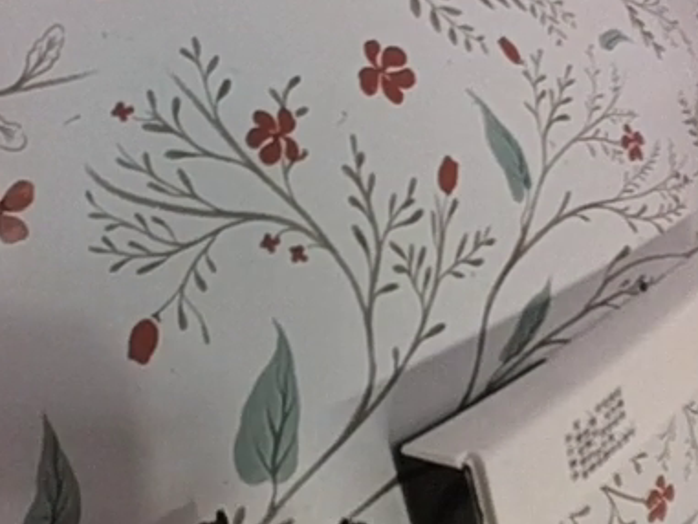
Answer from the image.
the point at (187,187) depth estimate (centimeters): 11.7
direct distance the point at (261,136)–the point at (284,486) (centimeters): 7.2
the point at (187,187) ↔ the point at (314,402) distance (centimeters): 5.0
